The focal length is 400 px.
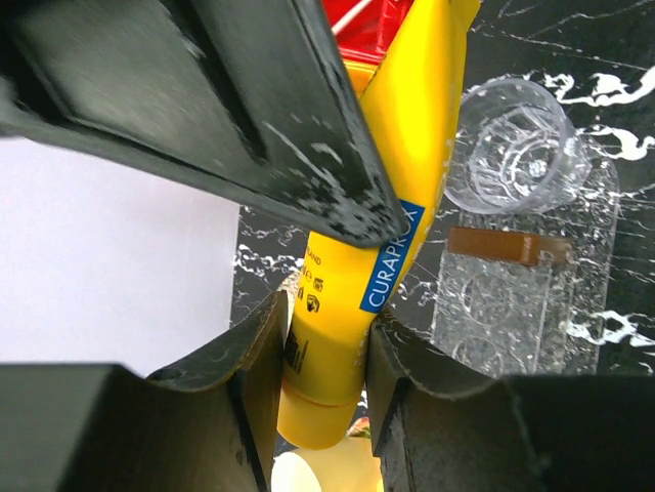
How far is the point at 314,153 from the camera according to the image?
8.6cm

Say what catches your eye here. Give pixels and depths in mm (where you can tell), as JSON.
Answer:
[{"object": "small clear round dish", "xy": [517, 165]}, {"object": "orange-yellow toothpaste", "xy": [410, 154], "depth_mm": 96}]

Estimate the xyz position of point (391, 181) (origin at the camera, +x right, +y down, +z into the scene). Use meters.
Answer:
(0.016, -0.017, 0.099)

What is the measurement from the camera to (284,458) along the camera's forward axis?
0.381m

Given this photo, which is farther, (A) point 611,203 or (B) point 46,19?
(A) point 611,203

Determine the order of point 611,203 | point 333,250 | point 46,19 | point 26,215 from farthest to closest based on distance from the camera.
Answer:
point 26,215 > point 611,203 > point 333,250 > point 46,19

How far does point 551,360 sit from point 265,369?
286 mm

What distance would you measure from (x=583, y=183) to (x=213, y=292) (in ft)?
1.758

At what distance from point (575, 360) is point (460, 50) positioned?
278mm

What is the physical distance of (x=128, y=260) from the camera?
56.0cm

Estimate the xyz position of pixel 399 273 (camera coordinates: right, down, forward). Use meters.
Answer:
(0.019, 0.006, 0.109)

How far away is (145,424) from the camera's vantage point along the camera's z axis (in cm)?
3.7

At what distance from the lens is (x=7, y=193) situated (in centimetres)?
46.0

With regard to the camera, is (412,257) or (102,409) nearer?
(102,409)

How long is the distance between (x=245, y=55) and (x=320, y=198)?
33mm

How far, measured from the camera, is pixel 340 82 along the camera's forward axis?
0.264ft

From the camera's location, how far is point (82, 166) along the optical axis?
50.6 cm

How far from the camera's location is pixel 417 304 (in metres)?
0.398
